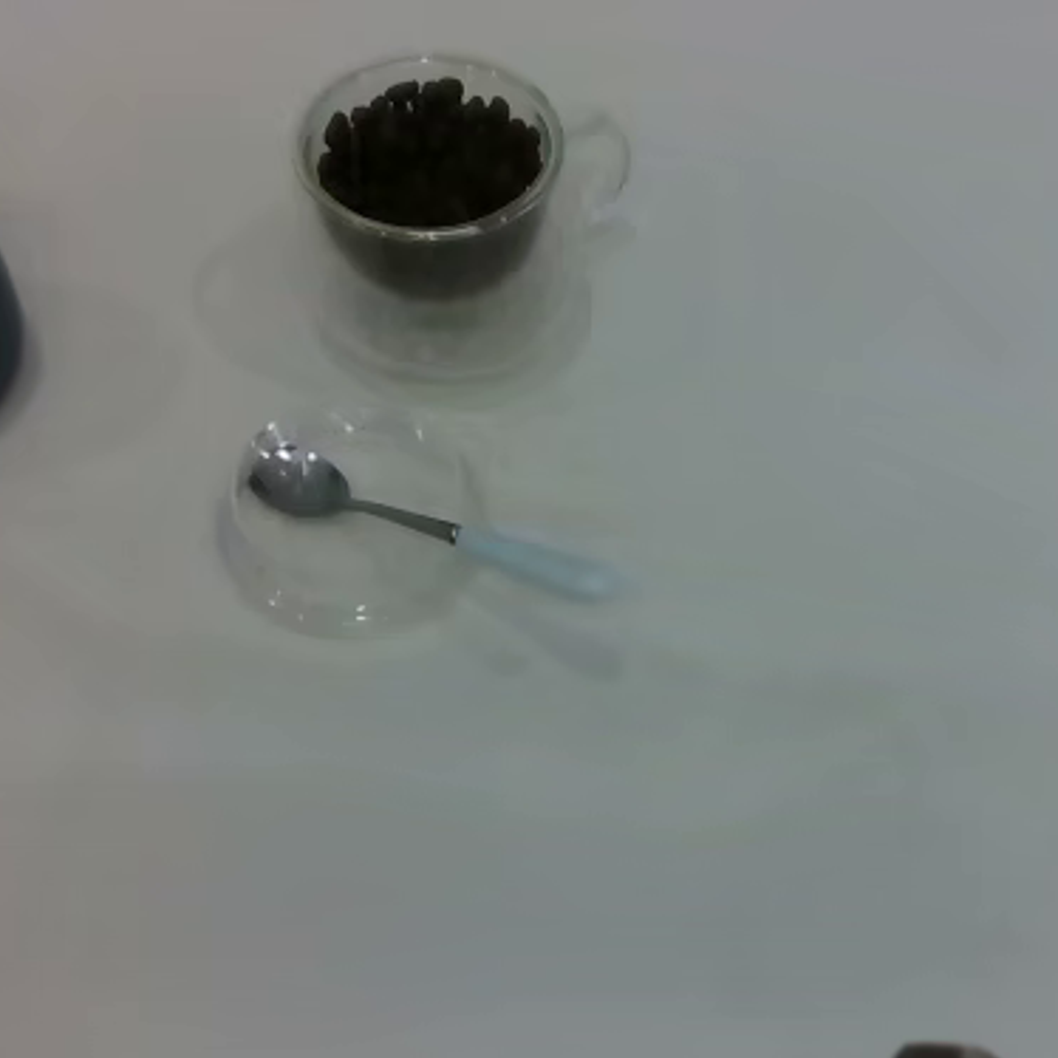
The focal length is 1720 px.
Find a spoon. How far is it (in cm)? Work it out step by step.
Location: (295, 479)
Edge pixels: (254, 460), (594, 601)
Apparent span = sqrt((594 - 254)**2 + (601 - 460)**2) = 368 px
Physical span ~ 12.5 cm
Distance from the camera = focal length * physical span / apparent span = 1720 * 12.5 / 368 = 58.4 cm
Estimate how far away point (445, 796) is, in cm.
51.8
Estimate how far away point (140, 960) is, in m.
0.486
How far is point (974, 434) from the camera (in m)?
0.603
